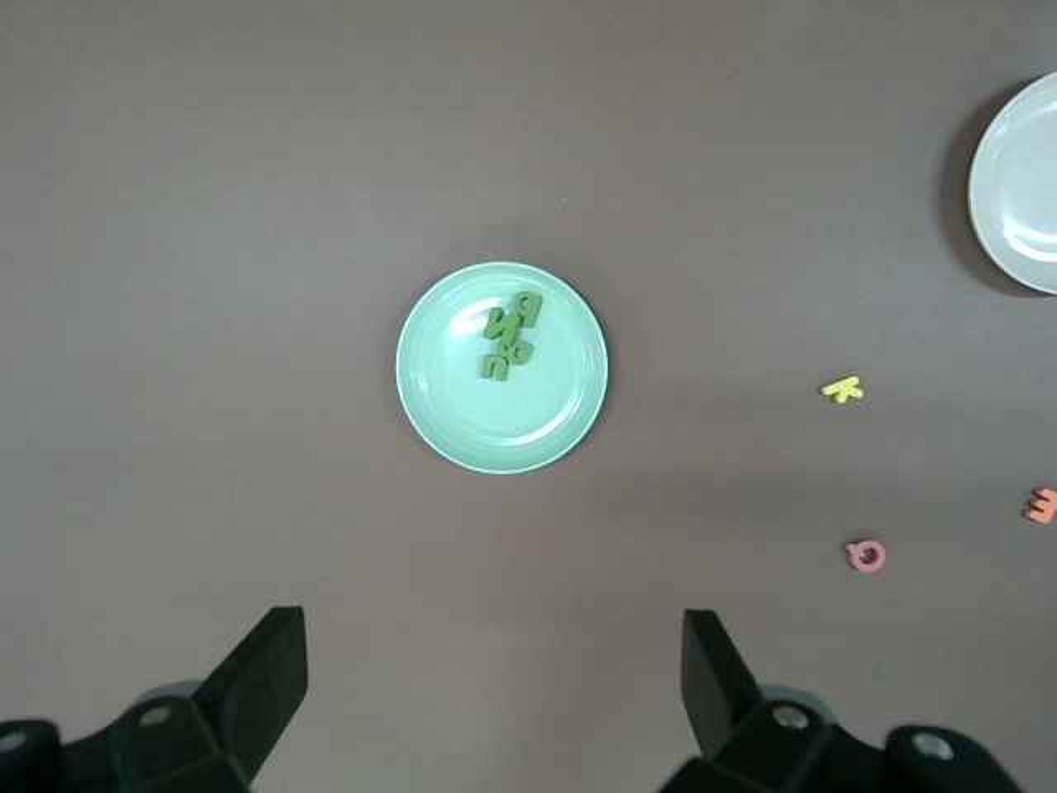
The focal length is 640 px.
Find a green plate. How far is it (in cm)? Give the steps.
Location: (512, 425)
Edge pixels: (502, 263), (502, 473)
Size in pixels = 473 - 263 = 210 px
Actual size ≈ 19.9 cm
Distance = focal length * actual size / size in pixels = 640 * 19.9 / 210 = 60.6 cm
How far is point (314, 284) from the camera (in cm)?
62.5
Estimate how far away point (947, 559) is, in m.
0.636
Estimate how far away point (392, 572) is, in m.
0.658
